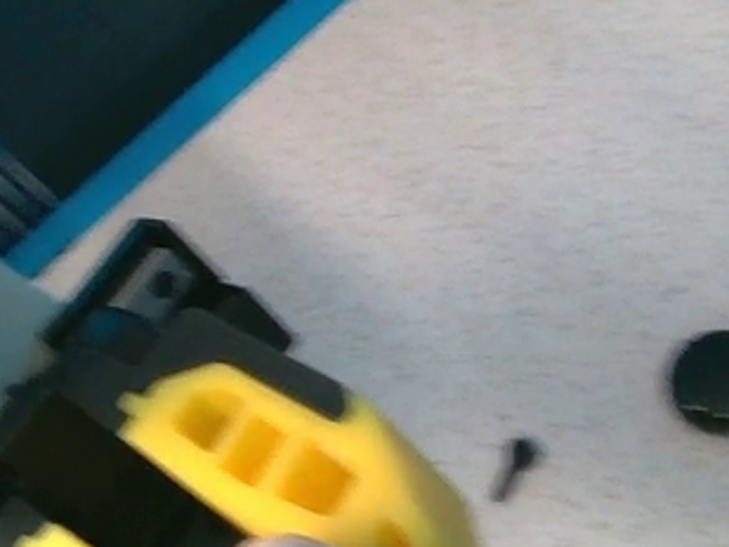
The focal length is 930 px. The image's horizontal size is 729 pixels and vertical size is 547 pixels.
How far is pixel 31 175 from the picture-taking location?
0.762 metres

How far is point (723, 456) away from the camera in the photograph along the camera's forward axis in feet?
1.346

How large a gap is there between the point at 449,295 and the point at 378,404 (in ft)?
0.243

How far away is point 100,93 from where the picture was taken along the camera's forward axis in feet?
2.486

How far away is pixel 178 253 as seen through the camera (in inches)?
7.43

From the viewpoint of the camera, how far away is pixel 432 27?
0.676m

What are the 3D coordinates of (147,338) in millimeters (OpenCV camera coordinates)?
(-38, 11, 160)

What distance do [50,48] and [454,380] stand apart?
0.440 m

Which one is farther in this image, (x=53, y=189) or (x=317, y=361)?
(x=53, y=189)

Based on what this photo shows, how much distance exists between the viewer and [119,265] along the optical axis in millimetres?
186

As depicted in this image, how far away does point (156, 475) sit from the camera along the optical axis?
0.579 feet

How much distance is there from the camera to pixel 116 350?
16.1 cm

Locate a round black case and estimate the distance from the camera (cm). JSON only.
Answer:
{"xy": [723, 376], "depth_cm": 41.0}

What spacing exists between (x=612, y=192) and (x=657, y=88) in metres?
0.076

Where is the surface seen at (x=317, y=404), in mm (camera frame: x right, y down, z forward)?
(-8, 20, 144)

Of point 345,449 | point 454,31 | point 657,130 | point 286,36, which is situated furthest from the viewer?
point 286,36

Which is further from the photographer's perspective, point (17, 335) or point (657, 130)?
point (657, 130)
